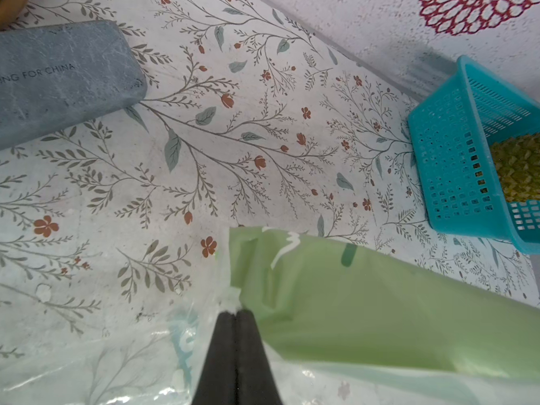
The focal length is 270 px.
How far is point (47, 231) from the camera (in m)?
0.201
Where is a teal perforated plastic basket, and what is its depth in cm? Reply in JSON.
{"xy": [482, 99], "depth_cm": 48.1}
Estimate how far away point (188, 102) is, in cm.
28.4
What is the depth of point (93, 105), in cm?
21.1
